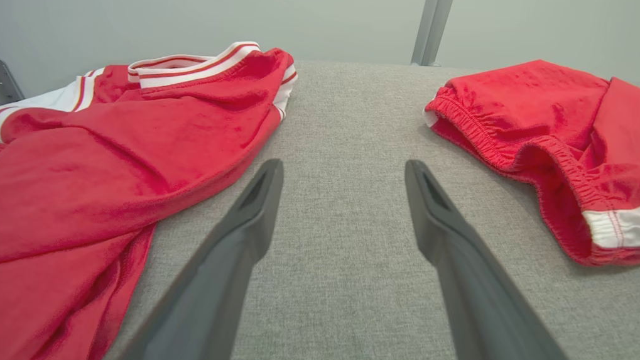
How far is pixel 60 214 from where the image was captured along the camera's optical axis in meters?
0.160

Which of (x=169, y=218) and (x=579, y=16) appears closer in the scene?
(x=169, y=218)

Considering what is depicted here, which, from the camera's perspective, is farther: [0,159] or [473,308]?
[0,159]

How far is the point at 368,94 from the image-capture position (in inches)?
12.75

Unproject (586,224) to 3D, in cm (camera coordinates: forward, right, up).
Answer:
(19.1, 17.5, -3.0)

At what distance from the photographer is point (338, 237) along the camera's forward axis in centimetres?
19.6

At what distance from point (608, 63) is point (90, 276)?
124.8 centimetres

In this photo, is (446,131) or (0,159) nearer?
(0,159)

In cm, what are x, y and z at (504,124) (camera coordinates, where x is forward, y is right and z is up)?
(24.0, 15.1, 4.5)

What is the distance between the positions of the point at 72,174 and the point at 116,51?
577mm

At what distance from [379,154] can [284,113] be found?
94 millimetres

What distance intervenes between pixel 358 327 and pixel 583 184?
0.163 m

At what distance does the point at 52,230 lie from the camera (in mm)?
155

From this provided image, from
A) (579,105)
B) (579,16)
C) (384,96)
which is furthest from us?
(579,16)

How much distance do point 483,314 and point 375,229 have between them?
13.8 cm

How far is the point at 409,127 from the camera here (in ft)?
0.921

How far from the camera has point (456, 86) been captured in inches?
9.96

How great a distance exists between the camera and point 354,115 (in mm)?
291

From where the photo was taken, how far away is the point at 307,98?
309 millimetres

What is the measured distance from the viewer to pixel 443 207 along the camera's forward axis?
0.289ft

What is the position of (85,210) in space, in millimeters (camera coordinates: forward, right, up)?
(164, -123, -16)

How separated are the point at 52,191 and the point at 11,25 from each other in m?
0.645

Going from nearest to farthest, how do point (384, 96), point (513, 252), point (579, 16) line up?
point (513, 252) → point (384, 96) → point (579, 16)
